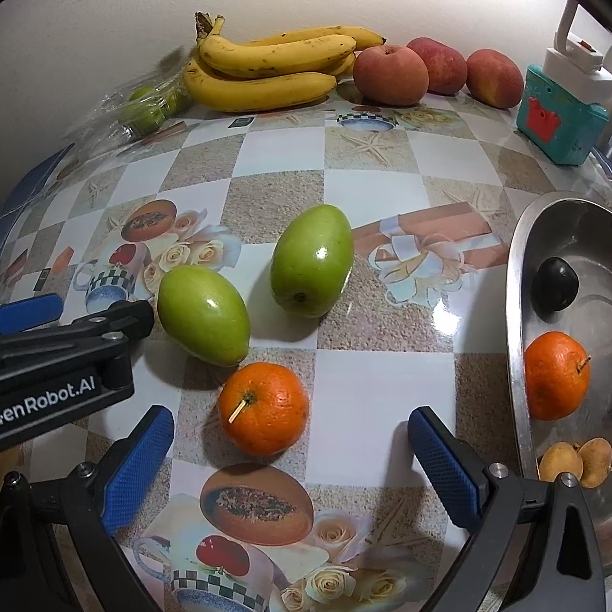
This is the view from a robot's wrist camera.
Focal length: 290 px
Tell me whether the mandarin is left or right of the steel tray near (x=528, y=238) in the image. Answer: Left
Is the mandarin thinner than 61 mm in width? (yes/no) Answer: Yes
